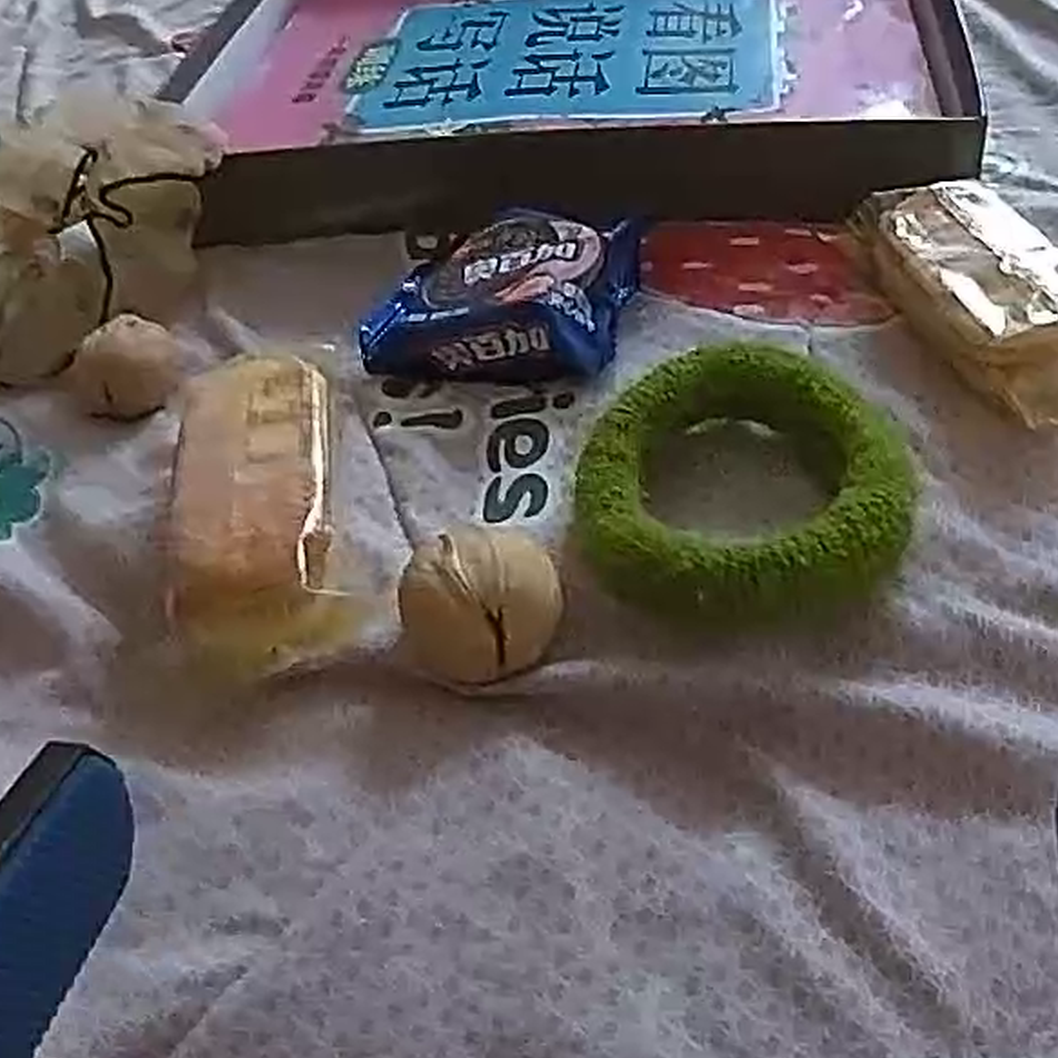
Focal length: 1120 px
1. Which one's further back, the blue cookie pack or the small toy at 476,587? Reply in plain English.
Checking the blue cookie pack against the small toy at 476,587, the farther from the camera turns out to be the blue cookie pack.
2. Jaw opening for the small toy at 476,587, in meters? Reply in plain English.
The true width of the small toy at 476,587 is 0.03 meters.
